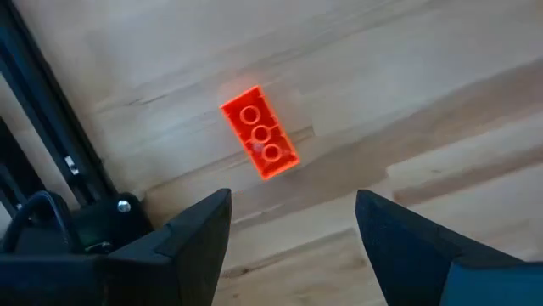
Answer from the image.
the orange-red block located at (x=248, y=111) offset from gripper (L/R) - 1.1 inches to the left.
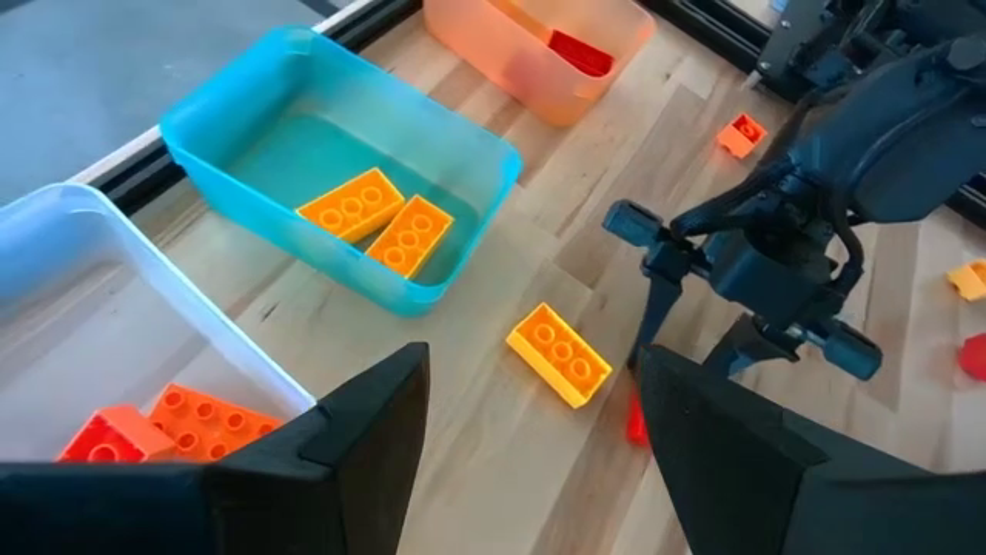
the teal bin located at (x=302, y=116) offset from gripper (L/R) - 6.2 inches to the left.
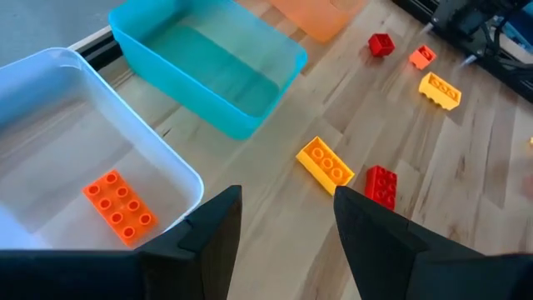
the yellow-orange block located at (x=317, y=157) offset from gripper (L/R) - 1.9 inches to the right.
